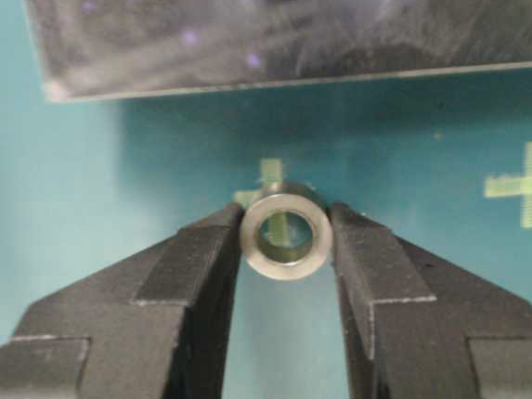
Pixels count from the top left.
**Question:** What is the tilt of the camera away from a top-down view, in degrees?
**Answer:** 21

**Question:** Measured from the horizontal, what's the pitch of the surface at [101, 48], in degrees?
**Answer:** 2

